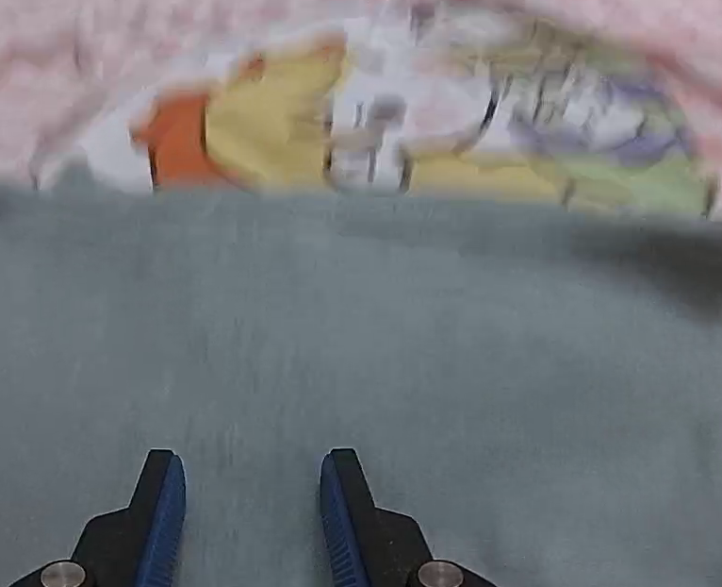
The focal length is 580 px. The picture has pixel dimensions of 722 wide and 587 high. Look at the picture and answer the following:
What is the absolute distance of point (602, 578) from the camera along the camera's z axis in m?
0.112

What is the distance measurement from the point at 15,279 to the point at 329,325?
10.7cm

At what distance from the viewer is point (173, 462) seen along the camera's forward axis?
0.358ft

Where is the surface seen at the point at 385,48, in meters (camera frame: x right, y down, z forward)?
(0.019, -0.141, 0.317)

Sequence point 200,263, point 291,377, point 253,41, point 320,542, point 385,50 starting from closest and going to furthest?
point 320,542, point 291,377, point 200,263, point 385,50, point 253,41

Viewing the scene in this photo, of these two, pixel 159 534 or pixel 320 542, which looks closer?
pixel 159 534

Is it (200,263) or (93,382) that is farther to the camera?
(200,263)

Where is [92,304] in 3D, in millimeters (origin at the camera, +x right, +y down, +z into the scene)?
(-79, 3, 160)

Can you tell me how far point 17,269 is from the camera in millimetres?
169

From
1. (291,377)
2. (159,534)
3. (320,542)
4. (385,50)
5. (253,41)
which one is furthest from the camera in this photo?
(253,41)

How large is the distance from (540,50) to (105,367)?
0.264m

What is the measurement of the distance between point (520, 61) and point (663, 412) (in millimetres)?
208

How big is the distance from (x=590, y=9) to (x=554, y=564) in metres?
0.319

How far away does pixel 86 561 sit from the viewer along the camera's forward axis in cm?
7.5

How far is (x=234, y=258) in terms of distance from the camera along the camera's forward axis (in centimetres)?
16.5

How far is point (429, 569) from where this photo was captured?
0.081 meters

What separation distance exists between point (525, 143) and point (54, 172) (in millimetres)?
223

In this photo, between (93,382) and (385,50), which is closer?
(93,382)

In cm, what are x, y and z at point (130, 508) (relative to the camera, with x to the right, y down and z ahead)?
(-3.9, 3.8, 9.1)

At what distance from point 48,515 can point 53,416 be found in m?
0.029

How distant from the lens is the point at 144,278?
16.3 cm

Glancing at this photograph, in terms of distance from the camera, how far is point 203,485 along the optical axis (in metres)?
0.127

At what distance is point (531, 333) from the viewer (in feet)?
0.487
